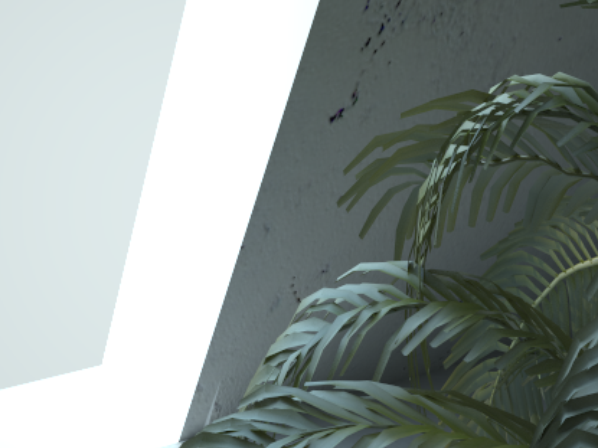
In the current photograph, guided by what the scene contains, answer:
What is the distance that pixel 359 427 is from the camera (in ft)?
3.10

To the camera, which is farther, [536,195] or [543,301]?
[543,301]

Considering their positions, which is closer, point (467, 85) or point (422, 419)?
point (422, 419)

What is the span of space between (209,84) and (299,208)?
0.25 metres

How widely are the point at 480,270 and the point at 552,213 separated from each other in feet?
4.30

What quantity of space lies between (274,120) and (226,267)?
335 mm

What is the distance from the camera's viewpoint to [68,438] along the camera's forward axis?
2483 mm

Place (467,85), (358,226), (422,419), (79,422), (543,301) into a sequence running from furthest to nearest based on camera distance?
(79,422), (358,226), (467,85), (543,301), (422,419)

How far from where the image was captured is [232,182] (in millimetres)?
2092

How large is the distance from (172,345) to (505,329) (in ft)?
4.78

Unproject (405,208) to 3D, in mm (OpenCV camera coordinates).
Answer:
(105, -16, 1280)

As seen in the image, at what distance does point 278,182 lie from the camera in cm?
203

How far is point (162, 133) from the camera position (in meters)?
2.29

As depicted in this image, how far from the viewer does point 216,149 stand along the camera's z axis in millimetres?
2119

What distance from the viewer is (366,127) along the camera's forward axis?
2038 millimetres

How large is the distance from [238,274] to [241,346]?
0.22 m

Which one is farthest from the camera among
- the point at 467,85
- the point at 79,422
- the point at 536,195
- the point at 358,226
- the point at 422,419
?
the point at 79,422

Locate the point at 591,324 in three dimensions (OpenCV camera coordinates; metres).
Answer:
(0.18, 0.06, 0.82)

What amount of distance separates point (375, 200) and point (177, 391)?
56 cm

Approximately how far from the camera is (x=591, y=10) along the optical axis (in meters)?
2.10

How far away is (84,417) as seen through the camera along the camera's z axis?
2563mm

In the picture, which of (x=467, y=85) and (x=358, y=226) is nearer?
(x=467, y=85)

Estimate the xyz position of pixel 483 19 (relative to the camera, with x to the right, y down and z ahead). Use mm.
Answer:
(282, -314, 1983)
